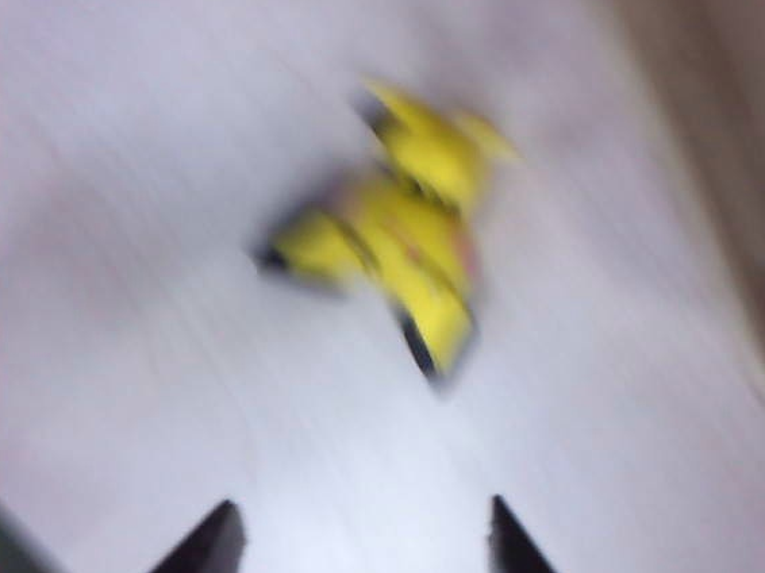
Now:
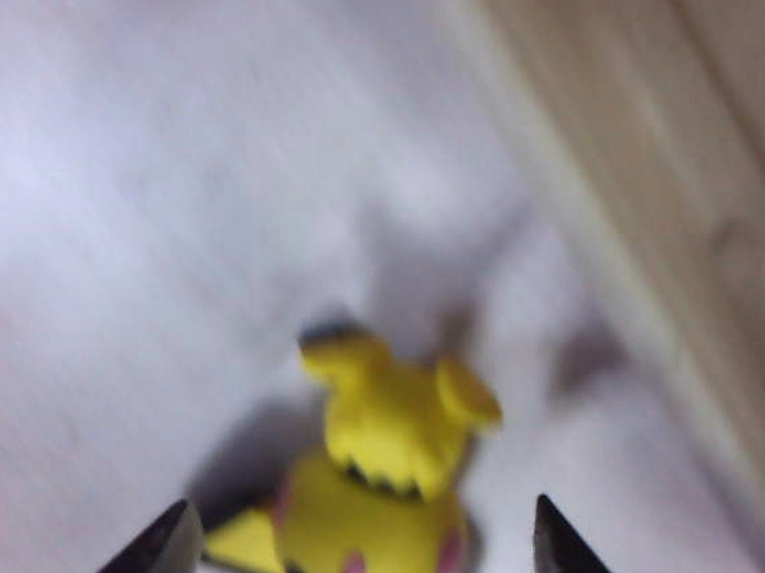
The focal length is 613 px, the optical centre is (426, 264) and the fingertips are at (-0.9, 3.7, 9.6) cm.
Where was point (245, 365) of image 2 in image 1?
[315, 126]
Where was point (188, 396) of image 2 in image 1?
[268, 146]
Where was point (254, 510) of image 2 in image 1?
[320, 210]
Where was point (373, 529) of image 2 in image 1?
[424, 225]
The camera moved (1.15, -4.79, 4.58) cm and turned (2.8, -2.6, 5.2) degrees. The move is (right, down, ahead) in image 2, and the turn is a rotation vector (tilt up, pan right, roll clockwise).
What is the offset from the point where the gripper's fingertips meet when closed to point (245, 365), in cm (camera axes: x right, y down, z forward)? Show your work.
In image 1: (315, 126)
Lens distortion: small
Without the rotation = (315, 126) rotated by (-2.8, 2.6, -5.2) degrees = (334, 167)
Disparity in y = 167 - 365 = -198 px
Pixels from centre = 167 - 264 = -97 px
Depth = (focal length × move down - pixels from centre × move ahead) / disparity = (613 × (-4.79) - (-97) × 4.58) / (-198) = (-2936.27 - (-444.26)) / (-198) = -2492.01 / (-198) = 12.6 cm
Right of the camera = (x - centre x) × depth / focal length = (245 - 426) × 12.6 / 613 = -3.7 cm
Down from the camera = (y - centre y) × depth / focal length = (365 - 264) × 12.6 / 613 = 2.1 cm
From the fingertips = (right, down, depth) - fingertips = (-3.7, 2.1, 12.6) - (-0.9, 3.7, 9.6) = (-2.8, -1.6, 3.0) cm
Between the fingers? no
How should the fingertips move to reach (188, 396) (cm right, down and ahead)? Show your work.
In image 1: (268, 146)
Lens distortion: small
Without the rotation = (268, 146) rotated by (-2.8, 2.6, -5.2) degrees = (290, 191)
Disparity in y = 191 - 396 = -205 px
Pixels from centre = 191 - 264 = -73 px
Depth = (focal length × move down - pixels from centre × move ahead) / disparity = (613 × (-4.79) - (-73) × 4.58) / (-205) = (-2936.27 - (-334.34)) / (-205) = -2601.93 / (-205) = 12.7 cm
Right of the camera = (x - centre x) × depth / focal length = (188 - 426) × 12.7 / 613 = -4.9 cm
Down from the camera = (y - centre y) × depth / focal length = (396 - 264) × 12.7 / 613 = 2.7 cm
From the fingertips = (right, down, depth) - fingertips = (-4.9, 2.7, 12.7) - (-0.9, 3.7, 9.6) = (-4.0, -1.0, 3.1) cm
Between the fingers? no
